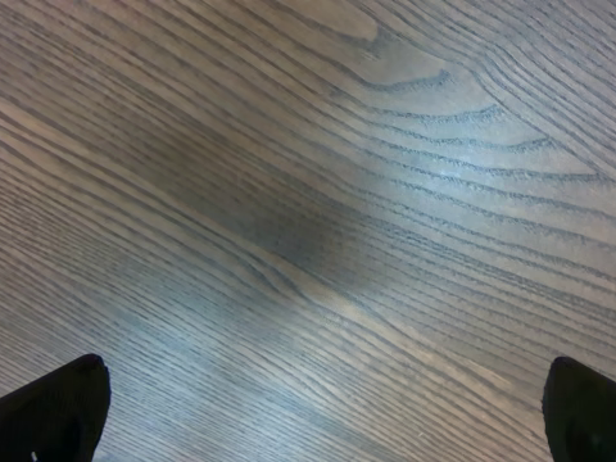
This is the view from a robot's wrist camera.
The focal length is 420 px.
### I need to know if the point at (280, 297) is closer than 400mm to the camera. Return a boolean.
True

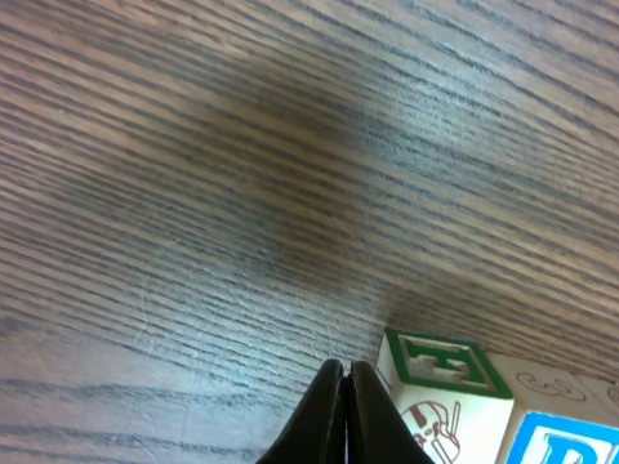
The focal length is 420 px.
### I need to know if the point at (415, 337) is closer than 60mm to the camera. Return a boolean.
False

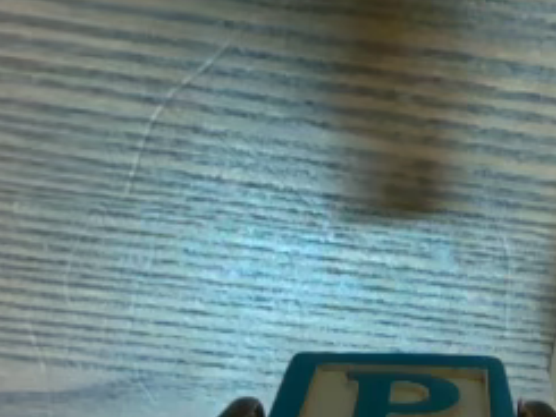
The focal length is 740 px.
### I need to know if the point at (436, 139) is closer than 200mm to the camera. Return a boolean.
True

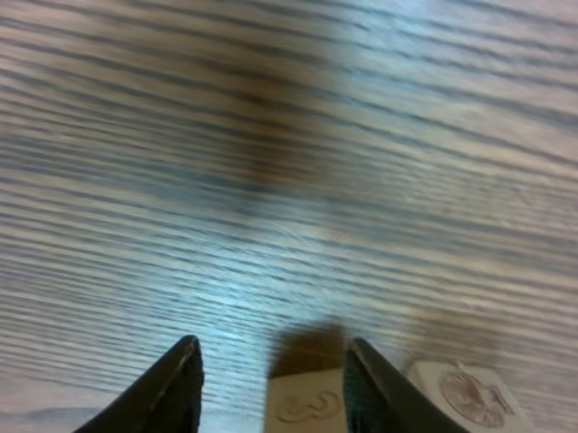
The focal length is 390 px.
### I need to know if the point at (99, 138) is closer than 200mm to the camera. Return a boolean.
True

